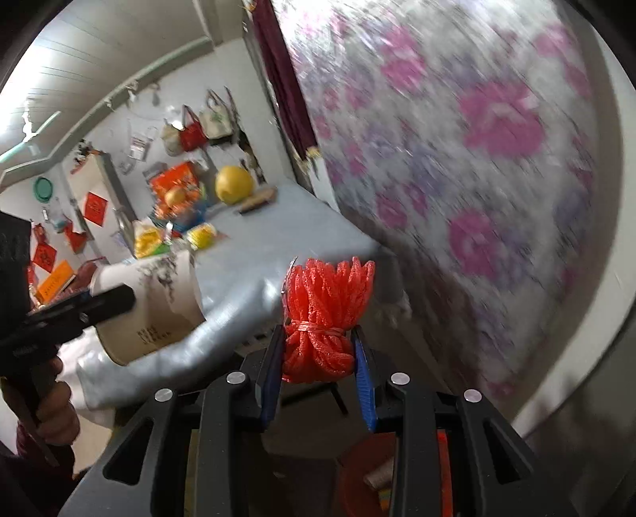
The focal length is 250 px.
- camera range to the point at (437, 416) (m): 0.063
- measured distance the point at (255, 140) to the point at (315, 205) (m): 2.240
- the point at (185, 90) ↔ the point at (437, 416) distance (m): 3.026
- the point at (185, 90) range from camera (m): 1.791
